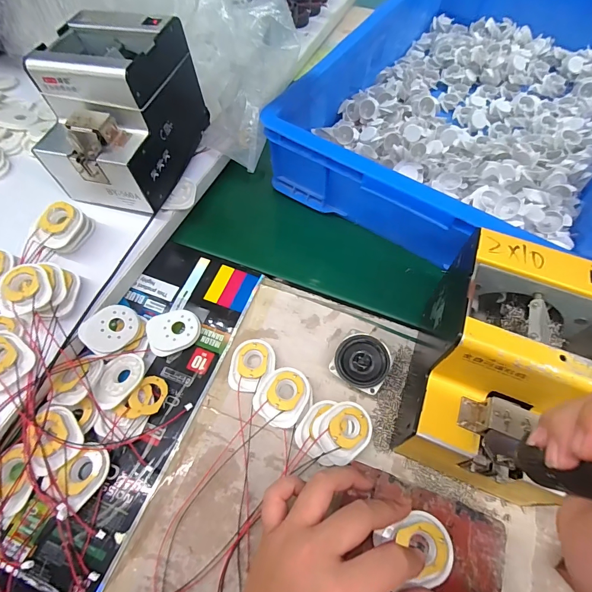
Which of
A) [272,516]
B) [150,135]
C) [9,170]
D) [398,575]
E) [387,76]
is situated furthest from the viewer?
[387,76]

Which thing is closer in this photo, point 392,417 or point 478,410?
point 478,410

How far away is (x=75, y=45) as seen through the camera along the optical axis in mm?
410

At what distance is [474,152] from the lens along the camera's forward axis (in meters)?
0.511

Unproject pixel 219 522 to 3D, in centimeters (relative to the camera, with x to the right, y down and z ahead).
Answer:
(-6.9, 20.6, 32.5)

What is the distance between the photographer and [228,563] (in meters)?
0.308

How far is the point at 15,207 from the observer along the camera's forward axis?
564mm

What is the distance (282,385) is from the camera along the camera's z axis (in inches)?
14.76

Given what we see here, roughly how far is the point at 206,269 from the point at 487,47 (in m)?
0.626

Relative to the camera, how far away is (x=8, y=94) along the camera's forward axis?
1.876 ft

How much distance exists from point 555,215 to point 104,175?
0.517m

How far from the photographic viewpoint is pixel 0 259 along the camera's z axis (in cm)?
39.8

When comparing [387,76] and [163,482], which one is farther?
[387,76]

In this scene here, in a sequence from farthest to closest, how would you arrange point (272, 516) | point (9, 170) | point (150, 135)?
point (9, 170)
point (150, 135)
point (272, 516)

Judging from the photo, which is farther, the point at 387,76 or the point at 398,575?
the point at 387,76

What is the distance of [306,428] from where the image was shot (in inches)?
13.90

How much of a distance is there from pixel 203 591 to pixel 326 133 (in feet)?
1.766

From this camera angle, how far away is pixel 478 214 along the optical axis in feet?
1.211

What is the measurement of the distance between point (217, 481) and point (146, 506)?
0.213ft

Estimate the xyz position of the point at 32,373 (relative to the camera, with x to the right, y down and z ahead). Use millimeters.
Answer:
(-260, 76, 353)

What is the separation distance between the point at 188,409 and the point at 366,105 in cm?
50.0

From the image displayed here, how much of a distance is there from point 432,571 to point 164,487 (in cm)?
23.7

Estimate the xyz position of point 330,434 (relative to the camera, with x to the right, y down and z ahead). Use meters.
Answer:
(0.033, 0.134, 0.344)
